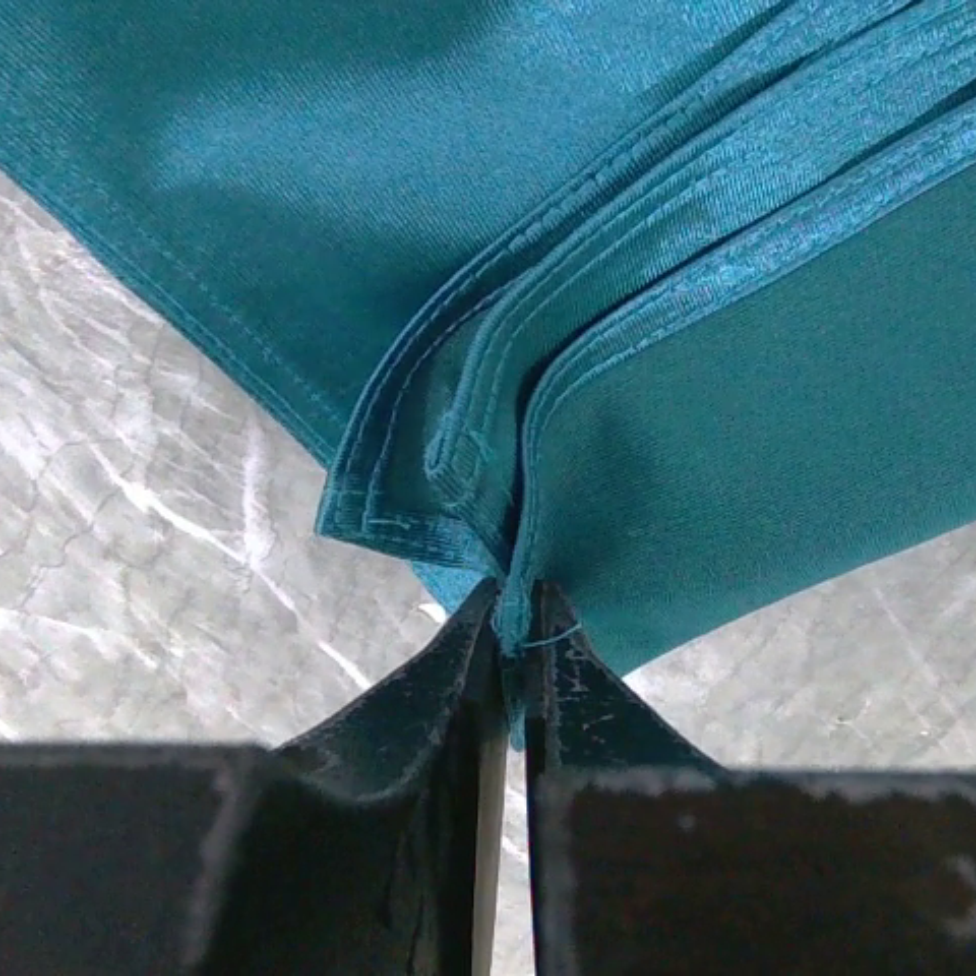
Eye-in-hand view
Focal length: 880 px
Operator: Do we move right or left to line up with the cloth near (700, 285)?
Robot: right
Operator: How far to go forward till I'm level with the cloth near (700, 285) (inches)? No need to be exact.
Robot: 1 inch
